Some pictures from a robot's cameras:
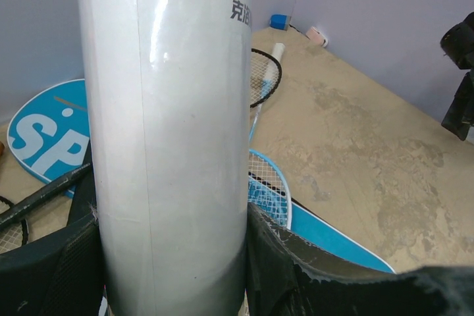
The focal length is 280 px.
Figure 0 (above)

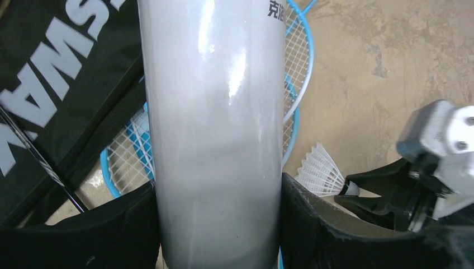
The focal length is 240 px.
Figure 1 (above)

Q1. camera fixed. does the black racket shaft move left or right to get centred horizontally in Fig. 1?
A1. right

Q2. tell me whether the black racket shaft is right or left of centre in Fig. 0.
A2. left

